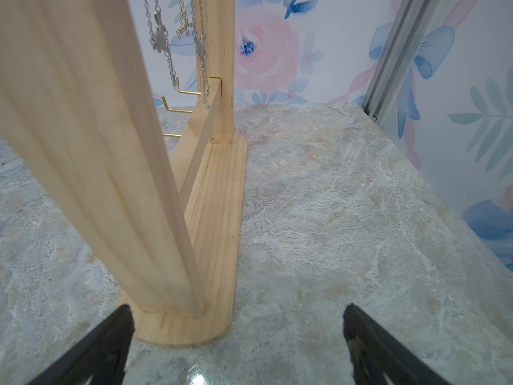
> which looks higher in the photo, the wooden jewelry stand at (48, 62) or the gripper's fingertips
the wooden jewelry stand at (48, 62)
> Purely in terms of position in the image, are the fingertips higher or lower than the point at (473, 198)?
lower
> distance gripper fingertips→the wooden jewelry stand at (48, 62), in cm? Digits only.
10.2
